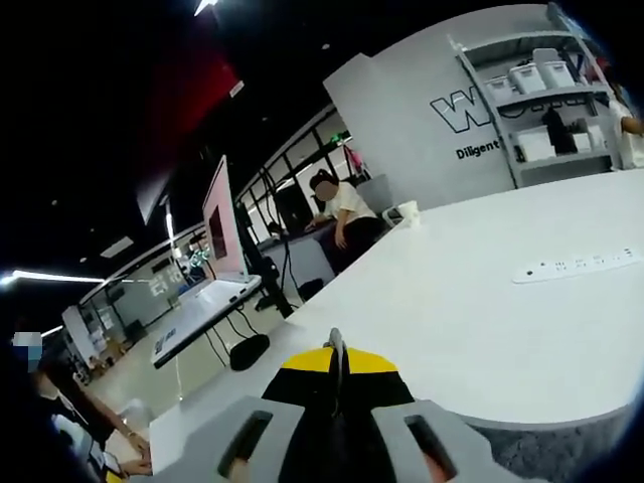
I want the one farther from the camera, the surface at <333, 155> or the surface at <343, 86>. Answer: surface at <333, 155>
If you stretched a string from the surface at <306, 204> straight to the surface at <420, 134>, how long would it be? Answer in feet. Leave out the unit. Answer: 5.4
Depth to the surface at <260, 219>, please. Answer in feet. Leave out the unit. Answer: 17.3
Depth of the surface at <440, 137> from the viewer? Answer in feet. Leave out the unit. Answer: 6.2
